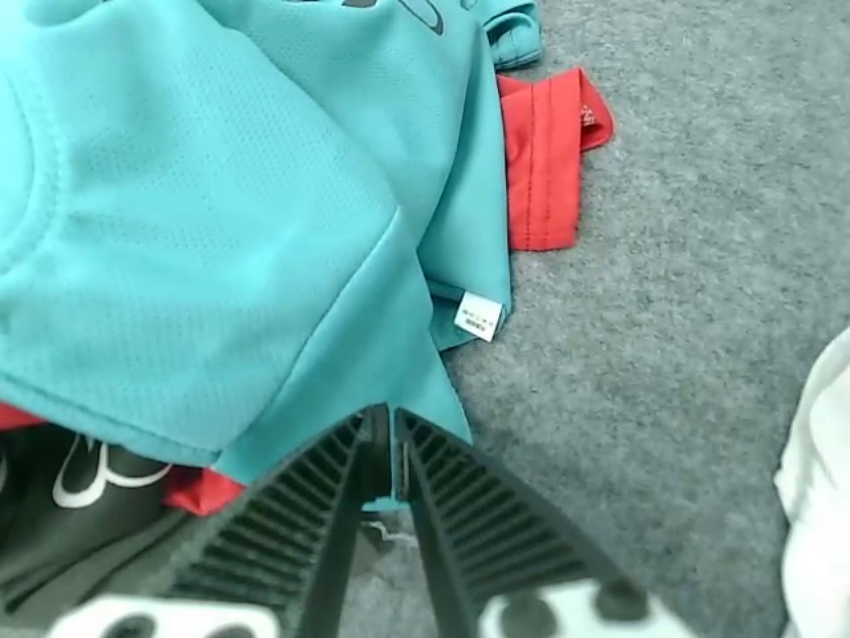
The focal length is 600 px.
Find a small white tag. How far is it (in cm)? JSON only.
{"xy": [480, 313], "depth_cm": 19.3}
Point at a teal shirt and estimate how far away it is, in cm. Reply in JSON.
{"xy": [253, 196], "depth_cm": 12.6}
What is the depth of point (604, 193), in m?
0.234
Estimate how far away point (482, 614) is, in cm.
7.5
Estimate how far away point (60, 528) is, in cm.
13.9
